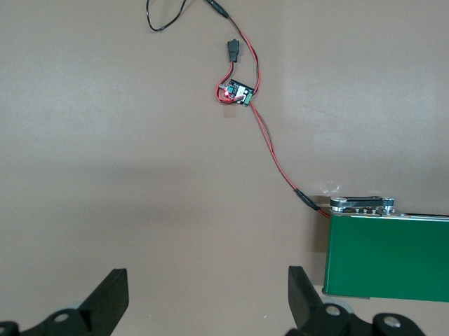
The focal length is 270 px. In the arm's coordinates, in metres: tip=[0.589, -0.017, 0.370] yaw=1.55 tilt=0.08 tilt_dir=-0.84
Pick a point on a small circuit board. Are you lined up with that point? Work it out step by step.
Small circuit board: pixel (236, 90)
Where the gripper would land: (233, 174)
Offset right in the image ≈ 0.008 m
Offset up in the image ≈ 0.160 m
Image right, in the arm's axes = (cos(yaw), sin(yaw)) = (cos(1.55), sin(1.55)) = (0.021, 1.000)
Image up, in the arm's axes = (-sin(yaw), cos(yaw)) = (-1.000, 0.021)
Move = offset right × image right + offset up × image up = 0.008 × (0.021, 1.000) + 0.160 × (-1.000, 0.021) = (-0.160, 0.011) m
Goal = tip + move = (0.589, -0.017) + (-0.160, 0.011) = (0.429, -0.006) m
Length of the move = √((-0.160)² + 0.011²) = 0.160 m
Lined up (within 0.02 m)? 0.160 ≥ 0.02, so no
